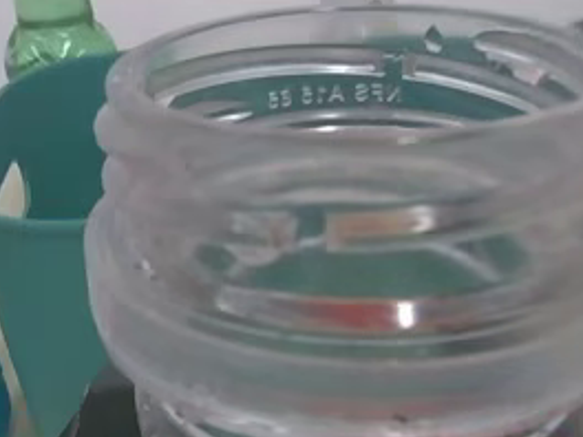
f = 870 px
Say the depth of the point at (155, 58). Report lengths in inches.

I'd estimate 2.9 in.

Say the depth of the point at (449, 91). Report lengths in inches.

I'd estimate 3.1 in.

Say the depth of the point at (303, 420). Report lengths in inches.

I'd estimate 2.3 in.

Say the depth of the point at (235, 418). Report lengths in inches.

I'd estimate 2.3 in.

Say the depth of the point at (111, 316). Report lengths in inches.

I'd estimate 2.6 in.

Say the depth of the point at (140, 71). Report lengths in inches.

I'd estimate 2.9 in.

